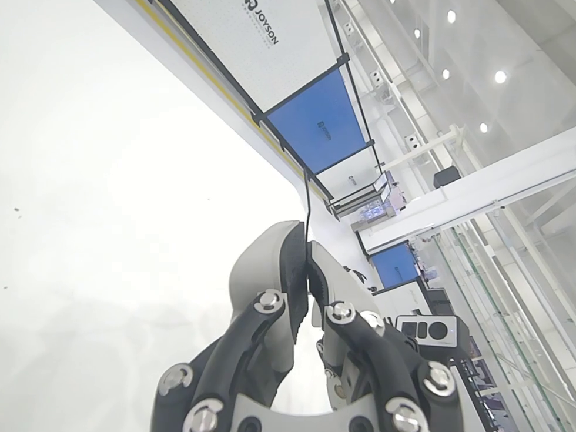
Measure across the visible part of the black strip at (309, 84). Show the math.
True size ≈ 69.0 cm
Edges: (269, 115), (348, 55)
Size in pixels = √((348 - 269)² + (115 - 55)²) = 99 px
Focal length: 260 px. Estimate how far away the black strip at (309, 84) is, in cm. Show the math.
Depth = focal length · true size / size in pixels = 260 · 69.0 / 99 = 181.2 cm
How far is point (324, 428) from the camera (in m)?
0.060
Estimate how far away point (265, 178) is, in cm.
57.4
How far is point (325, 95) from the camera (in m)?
1.990
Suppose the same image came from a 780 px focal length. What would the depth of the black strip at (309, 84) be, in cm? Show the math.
Depth = focal length · true size / size in pixels = 780 · 69.0 / 99 = 543.6 cm
